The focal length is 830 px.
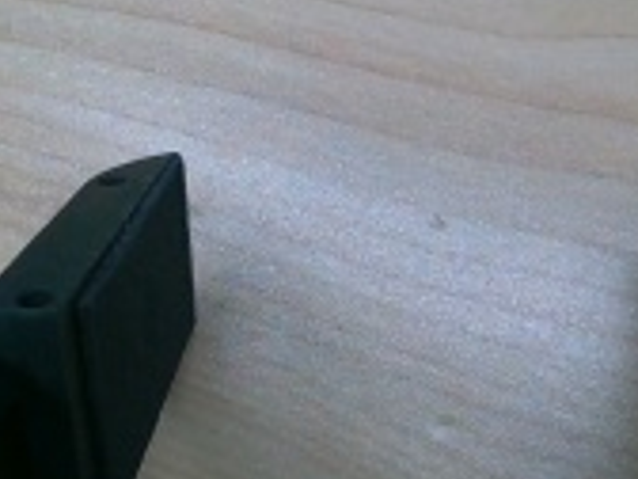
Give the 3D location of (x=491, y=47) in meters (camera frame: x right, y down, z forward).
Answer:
(0.027, -0.029, 0.124)

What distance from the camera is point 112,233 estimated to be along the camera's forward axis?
2.97 inches

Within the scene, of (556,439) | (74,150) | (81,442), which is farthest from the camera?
(74,150)

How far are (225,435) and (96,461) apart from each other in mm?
33

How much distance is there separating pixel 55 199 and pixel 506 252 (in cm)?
6.2

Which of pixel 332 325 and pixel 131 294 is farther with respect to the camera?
pixel 332 325

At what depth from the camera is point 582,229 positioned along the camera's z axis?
11.0 centimetres

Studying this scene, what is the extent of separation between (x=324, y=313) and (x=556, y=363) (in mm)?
30

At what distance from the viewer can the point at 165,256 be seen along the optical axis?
3.35 inches

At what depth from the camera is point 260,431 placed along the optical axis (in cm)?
10.2

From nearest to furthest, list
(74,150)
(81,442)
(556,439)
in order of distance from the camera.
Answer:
(81,442)
(556,439)
(74,150)

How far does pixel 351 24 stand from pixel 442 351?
5.4 centimetres

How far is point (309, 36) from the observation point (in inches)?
4.97

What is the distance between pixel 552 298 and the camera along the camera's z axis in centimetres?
10.7

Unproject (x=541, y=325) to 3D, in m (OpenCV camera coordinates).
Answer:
(0.029, 0.011, 0.105)

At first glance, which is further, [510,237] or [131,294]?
[510,237]

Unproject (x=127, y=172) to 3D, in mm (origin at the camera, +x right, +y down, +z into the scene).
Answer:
(-20, -7, 88)

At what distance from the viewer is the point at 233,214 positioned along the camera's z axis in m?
0.11

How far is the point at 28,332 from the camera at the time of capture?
6.5cm

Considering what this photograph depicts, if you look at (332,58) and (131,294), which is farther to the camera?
(332,58)

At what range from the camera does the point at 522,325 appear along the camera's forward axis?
0.346 ft

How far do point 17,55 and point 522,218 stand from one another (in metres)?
0.08
